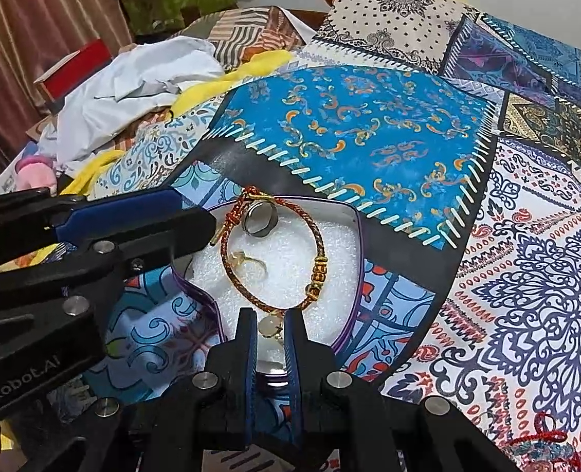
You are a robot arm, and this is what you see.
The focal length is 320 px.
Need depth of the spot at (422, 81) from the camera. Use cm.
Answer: 30.5 centimeters
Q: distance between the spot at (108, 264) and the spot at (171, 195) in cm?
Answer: 6.2 centimeters
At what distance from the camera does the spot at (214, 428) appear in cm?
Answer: 6.3 centimeters
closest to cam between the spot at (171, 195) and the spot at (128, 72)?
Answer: the spot at (171, 195)
